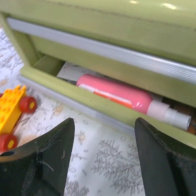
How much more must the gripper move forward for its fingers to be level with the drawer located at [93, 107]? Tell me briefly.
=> About 2.8 centimeters, forward only.
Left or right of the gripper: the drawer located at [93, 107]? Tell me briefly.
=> Left.
